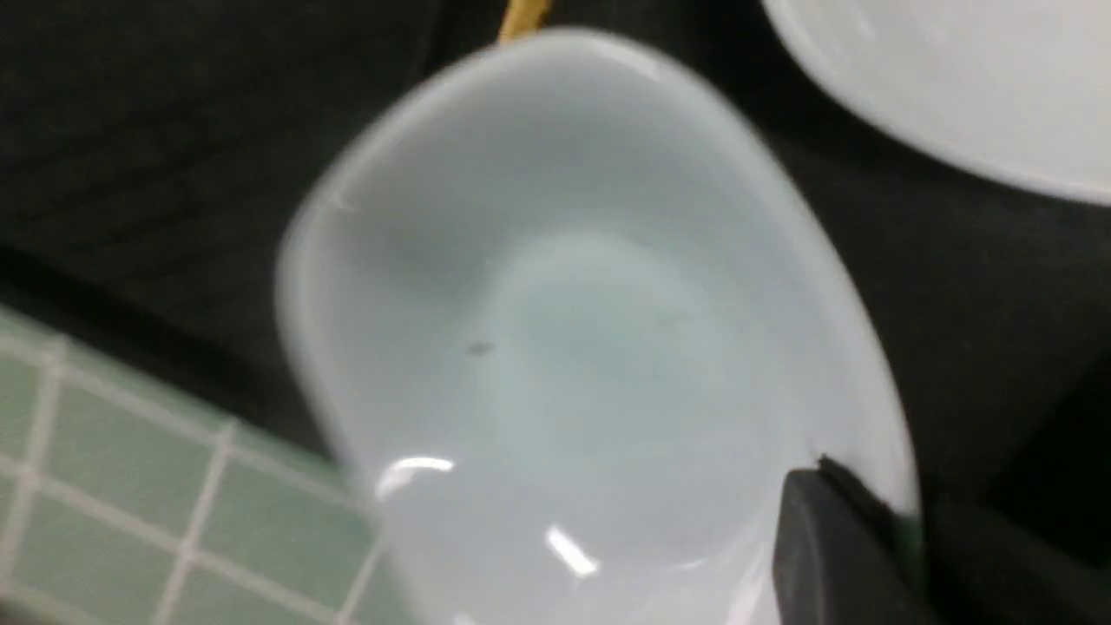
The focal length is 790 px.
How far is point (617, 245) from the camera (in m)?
0.17
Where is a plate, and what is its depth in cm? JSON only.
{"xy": [584, 350], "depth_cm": 17.4}
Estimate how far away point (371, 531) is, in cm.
22.1
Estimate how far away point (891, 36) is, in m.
0.15
